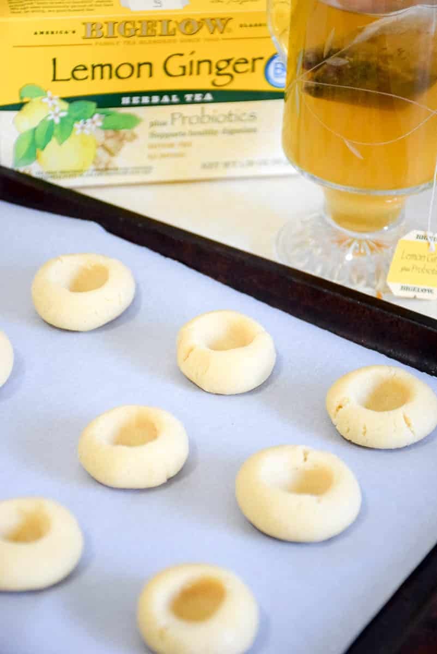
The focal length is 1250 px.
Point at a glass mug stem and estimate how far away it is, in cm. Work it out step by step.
Position in the image: (362, 210)
Edge pixels: (325, 206), (401, 213)
Apparent size = sqrt((401 - 325)^2 + (213 - 206)^2) = 76 px
True size ≈ 3.7 cm
Depth = focal length * true size / apparent size = 1250 * 3.7 / 76 = 60.9 cm
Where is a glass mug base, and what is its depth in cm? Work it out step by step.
Position in the image: (340, 252)
Edge pixels: (277, 240), (390, 261)
Apparent size = sqrt((390 - 277)^2 + (261 - 240)^2) = 115 px
True size ≈ 5.6 cm
Depth = focal length * true size / apparent size = 1250 * 5.6 / 115 = 60.9 cm
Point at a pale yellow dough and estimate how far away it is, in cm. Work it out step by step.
Position in the image: (297, 494)
Edge pixels: (235, 482), (359, 504)
Apparent size = sqrt((359 - 235)^2 + (504 - 482)^2) = 126 px
True size ≈ 4.9 cm
Depth = focal length * true size / apparent size = 1250 * 4.9 / 126 = 48.6 cm
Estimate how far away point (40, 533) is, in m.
0.472
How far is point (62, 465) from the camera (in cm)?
50.6
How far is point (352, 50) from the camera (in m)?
0.523
